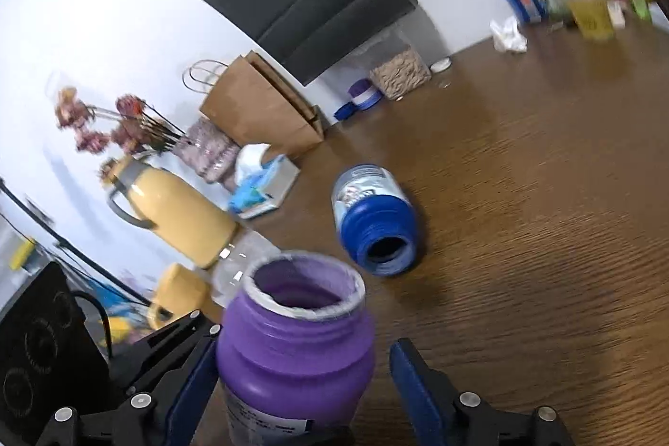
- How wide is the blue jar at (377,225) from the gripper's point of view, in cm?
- 6.0 cm wide.
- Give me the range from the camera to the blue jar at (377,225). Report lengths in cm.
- Around 19.6 cm.
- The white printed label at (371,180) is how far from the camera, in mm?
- Roughly 223 mm.
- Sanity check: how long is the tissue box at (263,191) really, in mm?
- I make the tissue box at (263,191) about 154 mm.
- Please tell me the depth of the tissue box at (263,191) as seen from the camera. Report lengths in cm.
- I'd estimate 50.6 cm.
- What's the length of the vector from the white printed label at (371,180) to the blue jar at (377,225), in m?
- That's roughly 0.048 m.
